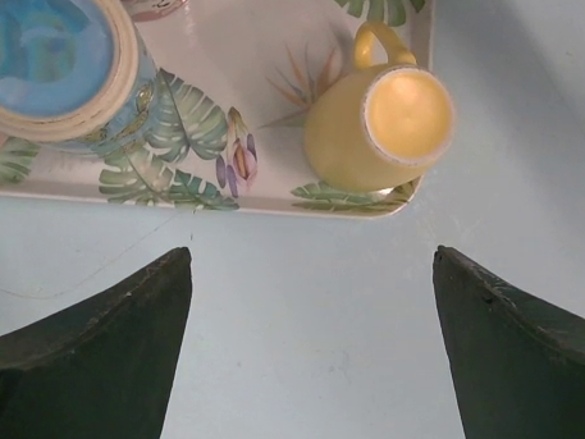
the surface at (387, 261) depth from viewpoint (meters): 0.378
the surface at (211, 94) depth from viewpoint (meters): 0.353
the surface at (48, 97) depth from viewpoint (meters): 0.229
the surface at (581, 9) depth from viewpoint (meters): 0.401
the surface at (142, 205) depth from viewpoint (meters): 0.351
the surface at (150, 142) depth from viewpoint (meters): 0.347
